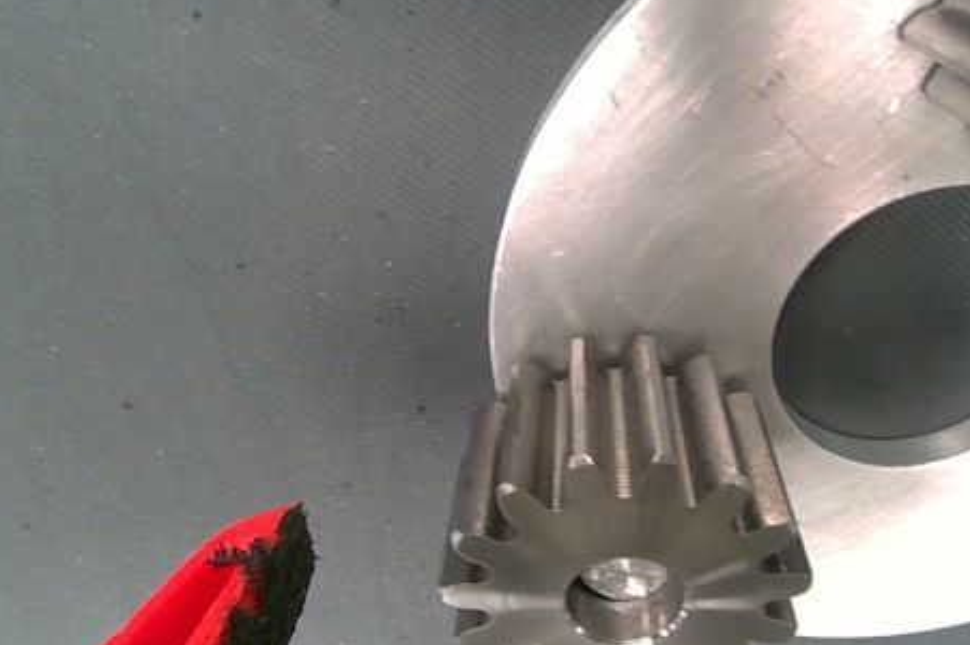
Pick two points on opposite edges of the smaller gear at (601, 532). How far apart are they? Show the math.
True size ≈ 4.5 cm
Edge pixels: (444, 584), (778, 475)
Size in the image = √((778 - 444)² + (584 - 475)²) = 351 px
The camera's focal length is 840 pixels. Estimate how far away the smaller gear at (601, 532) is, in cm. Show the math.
Depth = focal length × true size / size in the image = 840 × 4.5 / 351 = 10.8 cm
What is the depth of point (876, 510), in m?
0.15
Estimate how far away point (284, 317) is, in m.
0.14
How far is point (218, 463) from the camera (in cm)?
15.0
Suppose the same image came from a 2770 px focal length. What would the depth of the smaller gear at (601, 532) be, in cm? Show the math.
Depth = focal length × true size / size in the image = 2770 × 4.5 / 351 = 35.5 cm
